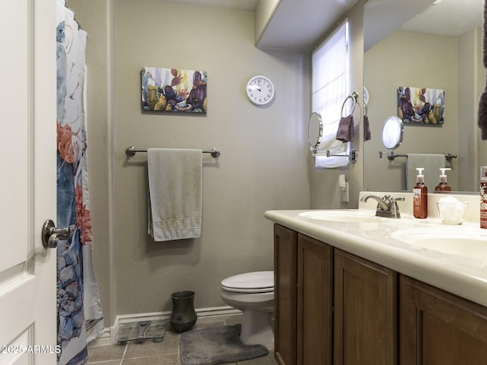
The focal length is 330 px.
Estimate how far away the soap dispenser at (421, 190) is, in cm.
141.7
